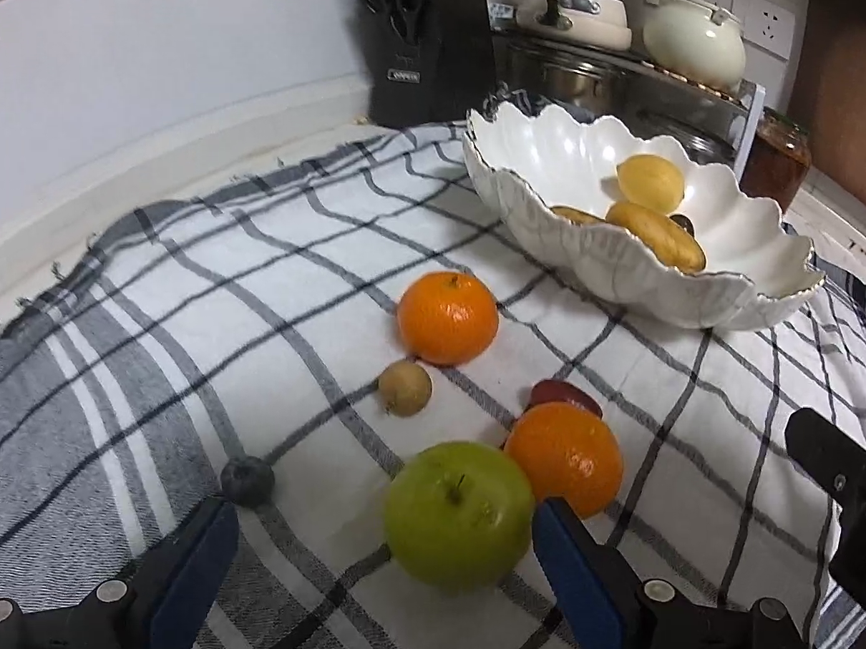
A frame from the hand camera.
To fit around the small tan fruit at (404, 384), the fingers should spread 0.022 meters.
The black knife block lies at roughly 0.393 meters from the camera.
